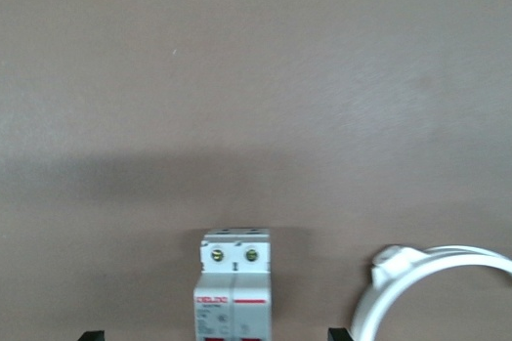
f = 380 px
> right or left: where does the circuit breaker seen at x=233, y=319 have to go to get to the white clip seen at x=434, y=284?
right
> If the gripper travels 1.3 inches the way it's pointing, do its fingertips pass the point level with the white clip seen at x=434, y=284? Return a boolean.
false
